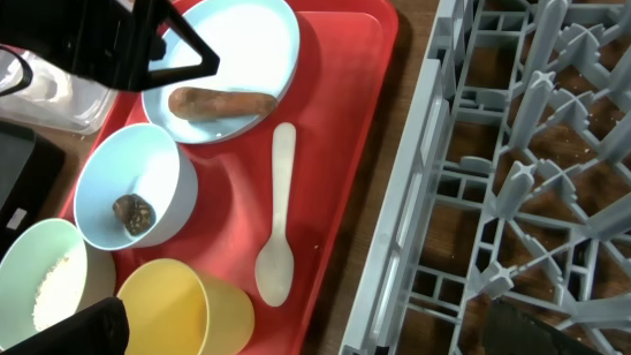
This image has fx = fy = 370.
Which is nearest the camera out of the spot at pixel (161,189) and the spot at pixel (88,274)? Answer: The spot at pixel (88,274) is nearer the lens.
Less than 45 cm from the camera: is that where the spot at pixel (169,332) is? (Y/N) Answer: Y
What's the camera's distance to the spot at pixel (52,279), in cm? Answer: 36 cm.
